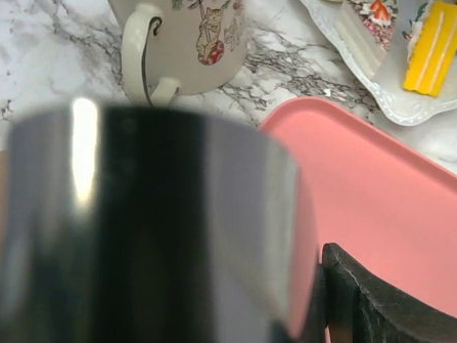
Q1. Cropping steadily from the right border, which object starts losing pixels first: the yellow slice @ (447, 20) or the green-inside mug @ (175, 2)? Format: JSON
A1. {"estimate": "the yellow slice"}

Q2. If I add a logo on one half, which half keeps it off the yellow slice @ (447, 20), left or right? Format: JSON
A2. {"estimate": "left"}

